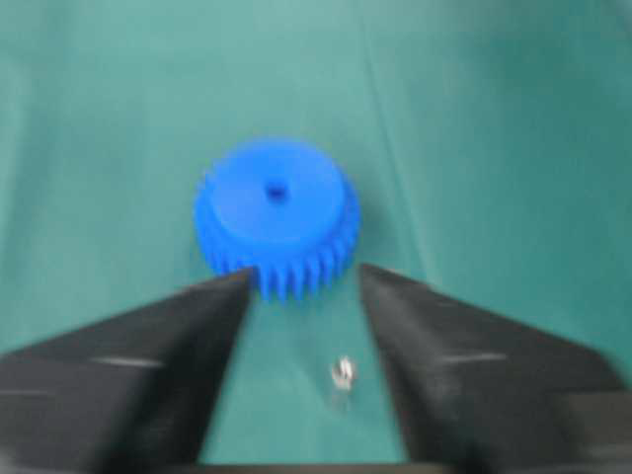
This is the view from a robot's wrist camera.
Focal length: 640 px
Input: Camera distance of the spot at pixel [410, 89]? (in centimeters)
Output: 42.8
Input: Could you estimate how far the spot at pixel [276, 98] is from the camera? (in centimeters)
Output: 42.5
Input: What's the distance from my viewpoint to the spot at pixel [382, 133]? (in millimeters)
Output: 408
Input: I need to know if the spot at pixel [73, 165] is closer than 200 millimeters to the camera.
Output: Nope
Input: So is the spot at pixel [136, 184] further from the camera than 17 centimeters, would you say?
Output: Yep
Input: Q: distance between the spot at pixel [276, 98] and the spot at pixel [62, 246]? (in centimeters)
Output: 16.5
